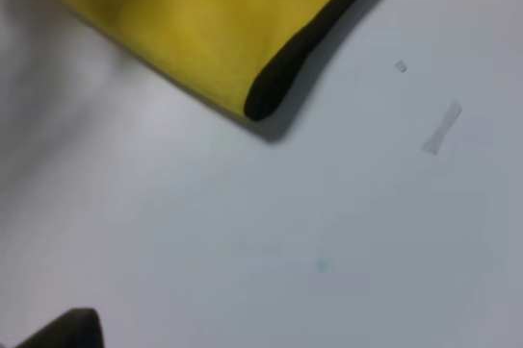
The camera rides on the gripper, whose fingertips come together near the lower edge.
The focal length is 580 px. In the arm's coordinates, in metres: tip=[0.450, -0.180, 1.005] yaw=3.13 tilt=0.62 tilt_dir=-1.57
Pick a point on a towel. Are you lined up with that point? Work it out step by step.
Towel: pixel (193, 22)
Where the gripper would land, going straight down: (303, 332)
Offset right in the picture ~ -0.074 m
Offset up in the picture ~ 0.201 m
Picture right, in the arm's axes = (cos(yaw), sin(yaw)) = (cos(3.13), sin(3.13)) = (-1.000, 0.012)
Picture up, in the arm's axes = (-sin(yaw), cos(yaw)) = (-0.012, -1.000)
Move = offset right * picture right + offset up * picture up = -0.074 * (-1.000, 0.012) + 0.201 * (-0.012, -1.000) = (0.072, -0.202) m
Target = tip + move = (0.450, -0.180) + (0.072, -0.202) = (0.522, -0.382) m
Distance to move = sqrt(0.072**2 + (-0.202)**2) = 0.214 m
Lined up (within 0.02 m)? 0.214 >= 0.02, so no
